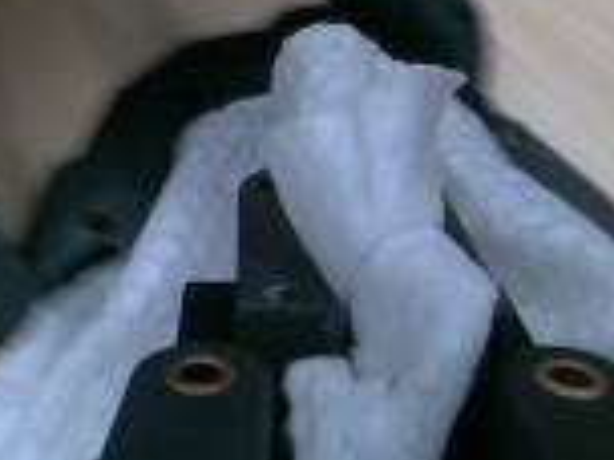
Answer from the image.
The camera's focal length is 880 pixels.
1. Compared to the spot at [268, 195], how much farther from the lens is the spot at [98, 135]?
Approx. 2.3 cm.
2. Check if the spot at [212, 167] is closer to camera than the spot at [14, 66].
Yep.
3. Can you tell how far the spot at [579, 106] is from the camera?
Approx. 17.2 cm.
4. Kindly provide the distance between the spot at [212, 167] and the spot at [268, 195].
Approx. 1.4 cm.
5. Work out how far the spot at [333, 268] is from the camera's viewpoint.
Approx. 8.2 cm.
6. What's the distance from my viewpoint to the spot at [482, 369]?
Approx. 7.4 cm.
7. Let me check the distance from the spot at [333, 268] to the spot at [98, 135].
Approx. 4.7 cm.
